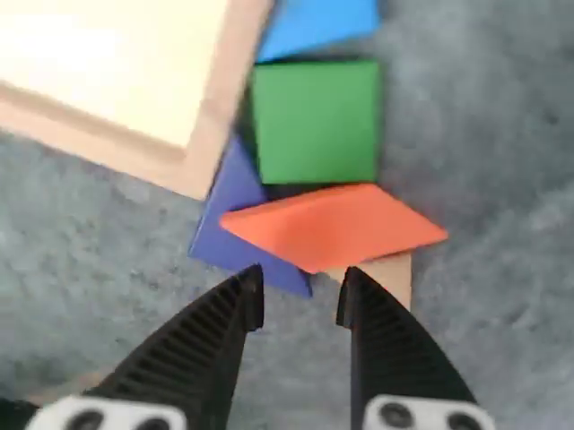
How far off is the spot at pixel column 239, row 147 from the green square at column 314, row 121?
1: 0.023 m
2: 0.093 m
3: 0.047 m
1

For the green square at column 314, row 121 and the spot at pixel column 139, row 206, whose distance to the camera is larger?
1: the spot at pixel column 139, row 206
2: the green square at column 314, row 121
1

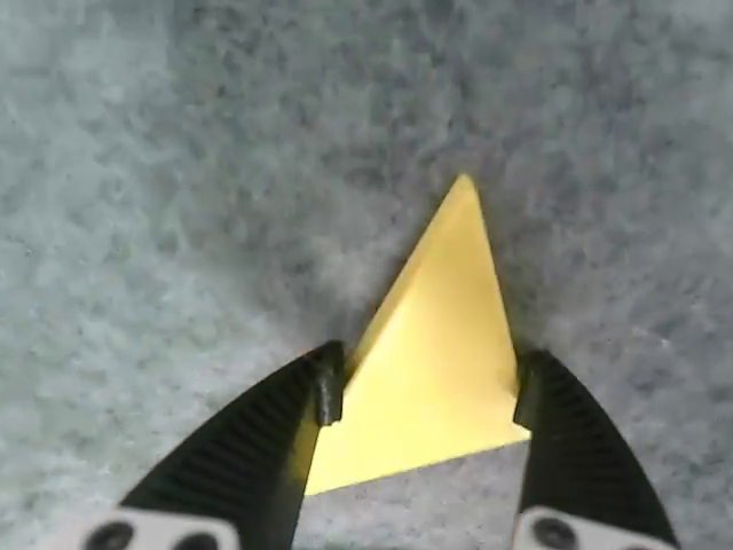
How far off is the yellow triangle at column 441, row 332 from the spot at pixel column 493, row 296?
0.013 m

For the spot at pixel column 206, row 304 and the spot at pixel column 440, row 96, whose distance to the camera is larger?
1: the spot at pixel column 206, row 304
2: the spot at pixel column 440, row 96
1

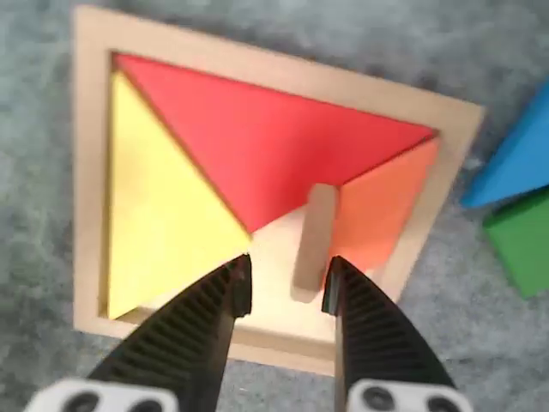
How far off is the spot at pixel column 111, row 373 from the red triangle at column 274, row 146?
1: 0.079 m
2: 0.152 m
1

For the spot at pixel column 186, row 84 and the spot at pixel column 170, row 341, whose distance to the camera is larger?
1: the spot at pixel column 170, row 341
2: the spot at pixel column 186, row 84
2

